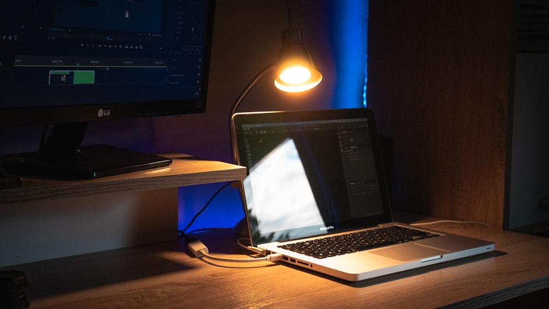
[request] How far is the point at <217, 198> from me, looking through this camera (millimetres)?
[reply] approx. 1713 mm
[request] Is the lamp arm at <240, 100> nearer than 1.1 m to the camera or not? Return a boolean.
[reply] false
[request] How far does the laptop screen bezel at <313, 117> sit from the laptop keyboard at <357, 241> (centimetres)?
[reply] approx. 24.3 cm
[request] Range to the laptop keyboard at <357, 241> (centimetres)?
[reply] approx. 150.1 cm
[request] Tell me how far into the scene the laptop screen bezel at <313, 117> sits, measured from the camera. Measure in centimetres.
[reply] approx. 161.0 cm
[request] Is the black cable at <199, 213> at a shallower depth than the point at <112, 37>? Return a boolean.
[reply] false
